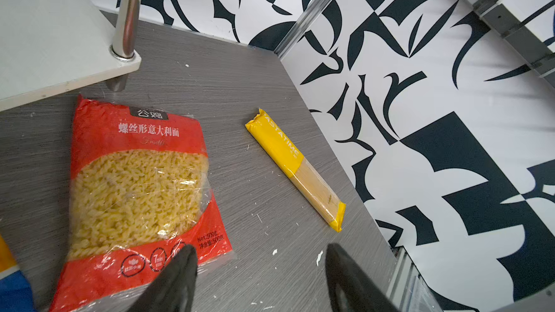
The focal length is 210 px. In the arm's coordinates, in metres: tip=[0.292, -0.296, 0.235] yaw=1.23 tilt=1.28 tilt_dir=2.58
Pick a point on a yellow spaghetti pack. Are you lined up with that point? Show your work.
Yellow spaghetti pack: at (286, 156)
Where the gripper would land, going straight down: (138, 307)
Offset right in the image ≈ 0.213 m
Offset up in the image ≈ 0.263 m
Image right, in the arm's axes = (cos(yaw), sin(yaw)) = (cos(1.23), sin(1.23)) = (0.334, 0.942)
Image up, in the arm's axes = (-sin(yaw), cos(yaw)) = (-0.942, 0.334)
Move = offset right × image right + offset up × image up = 0.213 × (0.334, 0.942) + 0.263 × (-0.942, 0.334) = (-0.177, 0.288) m
Target = tip + move = (0.292, -0.296) + (-0.177, 0.288) = (0.115, -0.008) m
Distance to move = √((-0.177)² + 0.288²) = 0.338 m
Lined up (within 0.02 m)? 0.338 ≥ 0.02, so no
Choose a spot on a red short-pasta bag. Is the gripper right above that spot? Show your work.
Red short-pasta bag: at (143, 208)
Where the gripper would land, going straight down: (138, 307)
Offset right in the image ≈ -0.032 m, ignoring height (the point only appears right of the landing spot because of the viewpoint)
Offset up in the image ≈ 0.081 m
Image right, in the arm's axes = (cos(yaw), sin(yaw)) = (cos(1.23), sin(1.23)) = (0.334, 0.942)
Image up, in the arm's axes = (-sin(yaw), cos(yaw)) = (-0.942, 0.334)
Move = offset right × image right + offset up × image up = -0.032 × (0.334, 0.942) + 0.081 × (-0.942, 0.334) = (-0.087, -0.003) m
Target = tip + move = (0.292, -0.296) + (-0.087, -0.003) = (0.205, -0.299) m
Distance to move = √((-0.087)² + (-0.003)²) = 0.087 m
Lined up (within 0.02 m)? 0.087 ≥ 0.02, so no
